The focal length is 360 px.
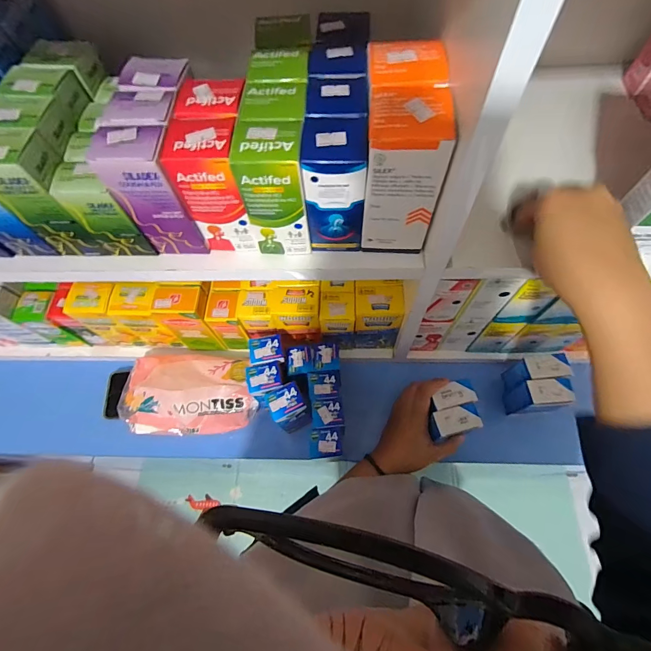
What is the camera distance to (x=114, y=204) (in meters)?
0.292

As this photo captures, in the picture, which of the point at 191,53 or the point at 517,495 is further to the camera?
the point at 517,495

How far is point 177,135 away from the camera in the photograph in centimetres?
26.3

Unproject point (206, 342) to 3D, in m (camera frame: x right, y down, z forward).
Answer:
(-0.185, 0.027, 0.554)

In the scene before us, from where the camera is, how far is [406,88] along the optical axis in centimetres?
25.4

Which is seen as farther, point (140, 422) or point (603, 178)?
point (140, 422)

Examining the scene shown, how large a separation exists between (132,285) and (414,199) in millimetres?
401

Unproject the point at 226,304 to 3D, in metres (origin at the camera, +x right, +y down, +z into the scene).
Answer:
(-0.135, -0.029, 0.489)

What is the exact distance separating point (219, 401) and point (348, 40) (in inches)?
17.81

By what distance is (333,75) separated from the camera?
0.290 meters

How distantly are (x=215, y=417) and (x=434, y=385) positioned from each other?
314 millimetres

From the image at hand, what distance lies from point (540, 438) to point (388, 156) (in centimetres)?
48.0

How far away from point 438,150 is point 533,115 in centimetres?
25.5

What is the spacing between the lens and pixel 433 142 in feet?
0.771

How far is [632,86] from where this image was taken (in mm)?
416

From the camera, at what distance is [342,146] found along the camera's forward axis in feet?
0.849

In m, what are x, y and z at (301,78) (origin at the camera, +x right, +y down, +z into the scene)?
(-0.020, -0.200, 0.289)

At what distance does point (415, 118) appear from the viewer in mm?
239

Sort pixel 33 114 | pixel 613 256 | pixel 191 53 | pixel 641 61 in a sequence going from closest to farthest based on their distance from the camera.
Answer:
1. pixel 613 256
2. pixel 33 114
3. pixel 641 61
4. pixel 191 53

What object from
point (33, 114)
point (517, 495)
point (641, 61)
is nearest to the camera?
point (33, 114)

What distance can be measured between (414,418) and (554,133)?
0.371m

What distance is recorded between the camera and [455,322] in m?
0.464
